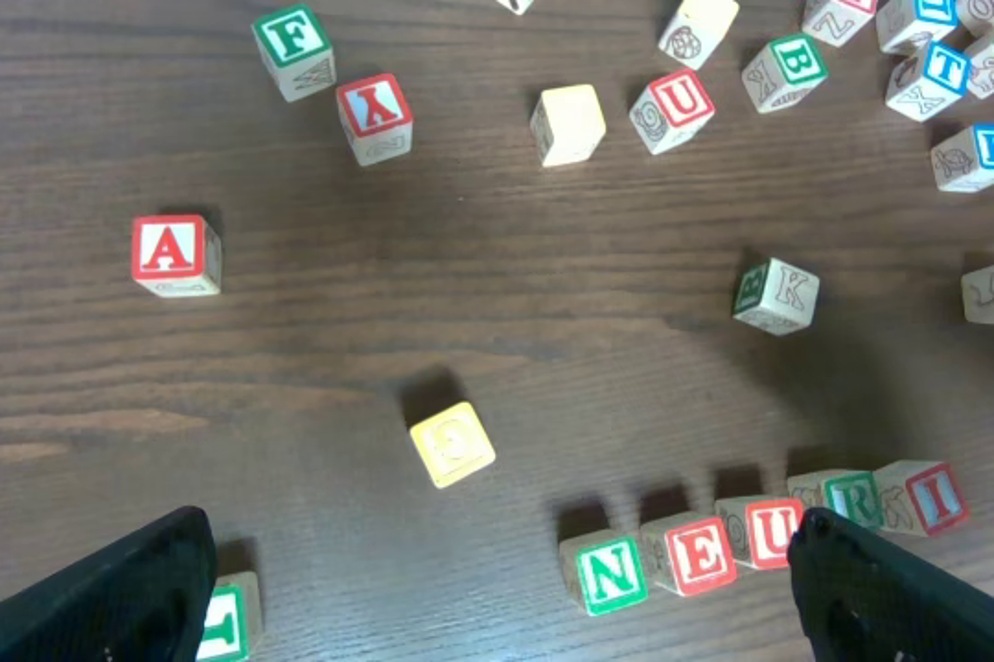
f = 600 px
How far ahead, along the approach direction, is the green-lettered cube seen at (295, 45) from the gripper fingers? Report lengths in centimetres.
Along the tool axis, the green-lettered cube seen at (295, 45) sits beyond the tool tip by 26 cm.
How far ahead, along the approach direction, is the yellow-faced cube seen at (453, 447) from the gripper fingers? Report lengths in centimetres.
Along the tool axis, the yellow-faced cube seen at (453, 447) sits beyond the tool tip by 15 cm.
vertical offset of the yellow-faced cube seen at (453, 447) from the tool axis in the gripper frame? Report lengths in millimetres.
The up/down move of the end effector in its own frame that lines it up with the yellow-faced cube seen at (453, 447) is 94 mm down.
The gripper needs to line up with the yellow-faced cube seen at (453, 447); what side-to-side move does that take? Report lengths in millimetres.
The TCP must translate sideways to align with the yellow-faced cube seen at (453, 447), by 19 mm to the left.
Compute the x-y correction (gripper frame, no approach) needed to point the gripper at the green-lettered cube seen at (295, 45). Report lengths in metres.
The alignment correction needed for the green-lettered cube seen at (295, 45) in the end effector's frame is 0.10 m to the left and 0.07 m up.
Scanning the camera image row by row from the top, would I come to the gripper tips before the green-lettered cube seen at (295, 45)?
No.
